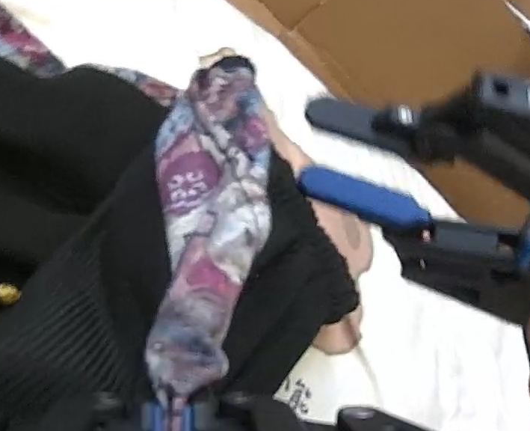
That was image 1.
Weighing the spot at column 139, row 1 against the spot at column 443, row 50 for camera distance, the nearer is the spot at column 139, row 1.
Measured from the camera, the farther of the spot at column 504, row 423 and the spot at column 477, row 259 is the spot at column 504, row 423.
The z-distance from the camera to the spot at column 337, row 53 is 60 centimetres.
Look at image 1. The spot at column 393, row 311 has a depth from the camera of 44 centimetres.
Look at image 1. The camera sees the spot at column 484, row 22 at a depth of 55 centimetres.
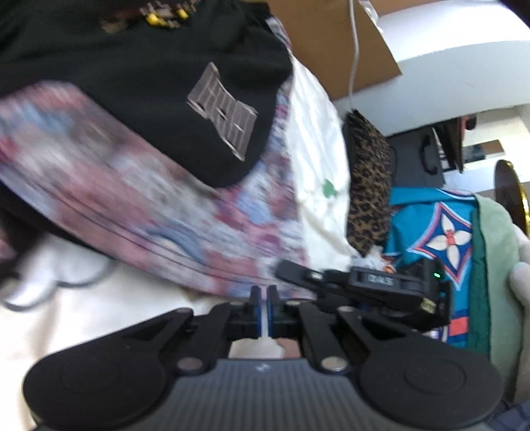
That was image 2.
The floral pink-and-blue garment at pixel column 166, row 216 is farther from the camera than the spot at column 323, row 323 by 8 centimetres.
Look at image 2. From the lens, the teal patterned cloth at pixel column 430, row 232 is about 52 centimetres away.
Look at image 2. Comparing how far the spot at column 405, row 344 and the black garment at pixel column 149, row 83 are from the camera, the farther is the black garment at pixel column 149, row 83.
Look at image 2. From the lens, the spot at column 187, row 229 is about 17 centimetres away.
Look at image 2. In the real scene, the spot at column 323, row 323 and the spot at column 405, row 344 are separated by 3 centimetres, point to point.
